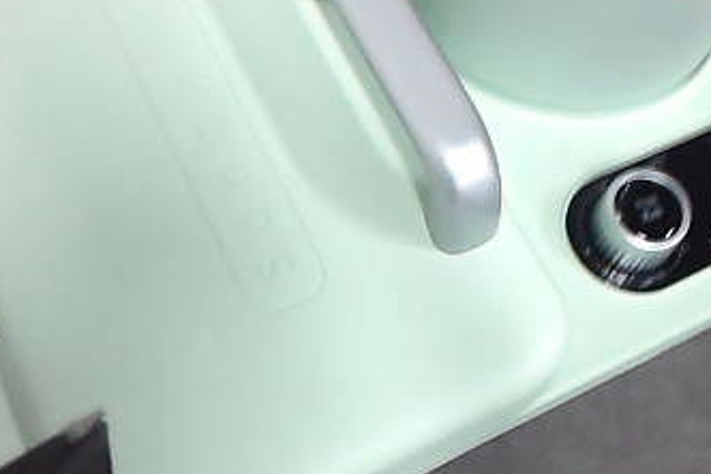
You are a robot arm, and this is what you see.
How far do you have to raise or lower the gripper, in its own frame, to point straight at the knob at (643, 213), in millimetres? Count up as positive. -55
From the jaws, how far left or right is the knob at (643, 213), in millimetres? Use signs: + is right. 70
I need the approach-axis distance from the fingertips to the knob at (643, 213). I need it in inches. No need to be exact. 9
